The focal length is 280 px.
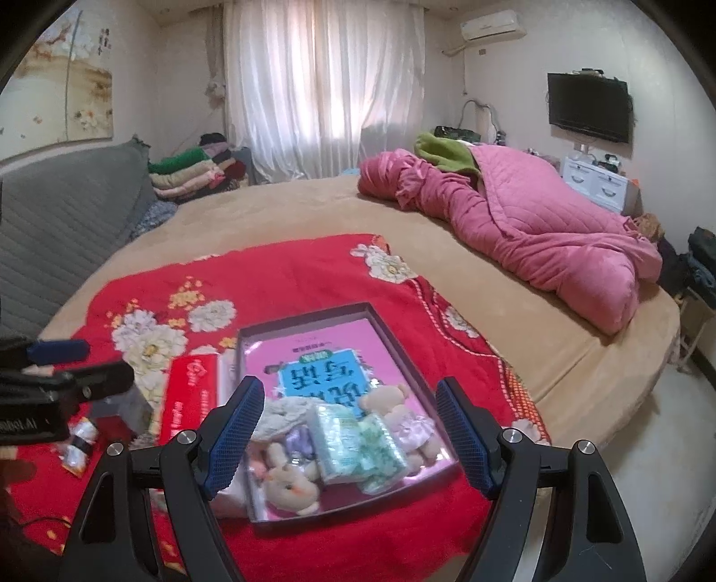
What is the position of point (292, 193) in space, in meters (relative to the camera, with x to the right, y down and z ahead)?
(-0.323, -0.607, 1.382)

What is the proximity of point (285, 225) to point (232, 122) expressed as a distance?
7.159ft

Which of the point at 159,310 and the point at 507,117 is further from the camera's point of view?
the point at 507,117

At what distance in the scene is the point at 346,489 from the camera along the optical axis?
234 mm

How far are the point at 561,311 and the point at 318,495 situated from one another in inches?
22.21

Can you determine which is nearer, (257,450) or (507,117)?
(257,450)

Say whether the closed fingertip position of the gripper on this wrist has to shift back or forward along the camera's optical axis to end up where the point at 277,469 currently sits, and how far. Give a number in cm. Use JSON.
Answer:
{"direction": "forward", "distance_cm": 9.1}

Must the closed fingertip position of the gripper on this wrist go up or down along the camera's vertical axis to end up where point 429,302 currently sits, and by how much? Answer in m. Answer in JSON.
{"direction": "up", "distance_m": 0.043}

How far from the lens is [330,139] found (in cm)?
247.6

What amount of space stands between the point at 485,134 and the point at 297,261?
3317 millimetres

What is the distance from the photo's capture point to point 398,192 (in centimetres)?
101.2

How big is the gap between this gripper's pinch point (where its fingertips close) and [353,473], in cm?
13.2

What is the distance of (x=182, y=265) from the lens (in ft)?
2.202

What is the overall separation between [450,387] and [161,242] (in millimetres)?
1204

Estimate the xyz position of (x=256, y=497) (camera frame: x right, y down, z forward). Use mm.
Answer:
(-100, 198, 224)

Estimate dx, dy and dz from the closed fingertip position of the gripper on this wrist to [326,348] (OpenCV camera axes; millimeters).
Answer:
(-42, 29, 292)

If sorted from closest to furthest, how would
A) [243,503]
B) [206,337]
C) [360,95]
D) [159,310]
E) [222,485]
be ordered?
[222,485]
[243,503]
[206,337]
[159,310]
[360,95]

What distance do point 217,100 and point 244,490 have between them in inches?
122.16

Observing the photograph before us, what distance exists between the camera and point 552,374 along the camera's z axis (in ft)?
1.116

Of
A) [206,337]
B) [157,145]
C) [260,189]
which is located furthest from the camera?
[157,145]

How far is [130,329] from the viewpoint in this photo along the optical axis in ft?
1.573

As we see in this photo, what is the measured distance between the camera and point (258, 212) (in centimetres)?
111.7

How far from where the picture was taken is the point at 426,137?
101.2cm

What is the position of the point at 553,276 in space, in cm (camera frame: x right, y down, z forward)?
(43.3, -6.4, 48.0)

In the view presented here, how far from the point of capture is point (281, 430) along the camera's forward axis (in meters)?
0.251

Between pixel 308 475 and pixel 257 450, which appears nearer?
pixel 308 475

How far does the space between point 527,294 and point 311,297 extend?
18.47 inches
